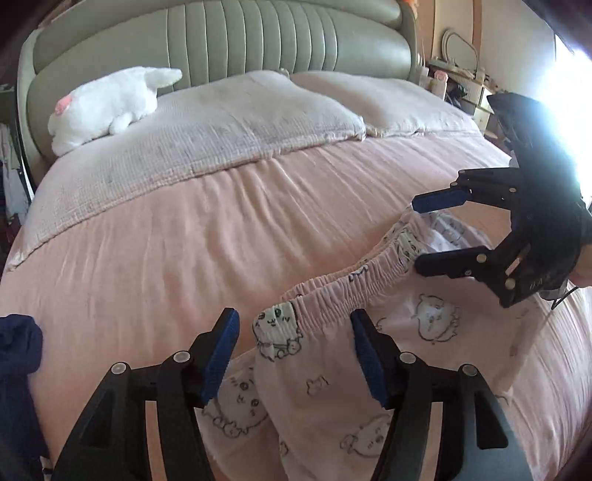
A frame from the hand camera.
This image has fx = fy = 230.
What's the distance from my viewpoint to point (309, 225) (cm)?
18.7 centimeters

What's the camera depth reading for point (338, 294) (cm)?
12.6 centimeters

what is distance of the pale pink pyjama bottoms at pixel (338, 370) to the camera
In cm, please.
10.5 centimeters

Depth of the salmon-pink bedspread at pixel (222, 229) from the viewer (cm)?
18.4 centimeters

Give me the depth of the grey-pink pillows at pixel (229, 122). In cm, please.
26.7 centimeters

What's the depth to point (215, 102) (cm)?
29.6 centimeters

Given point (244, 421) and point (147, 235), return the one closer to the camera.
point (244, 421)

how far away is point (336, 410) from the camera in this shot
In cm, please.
9.5 centimeters

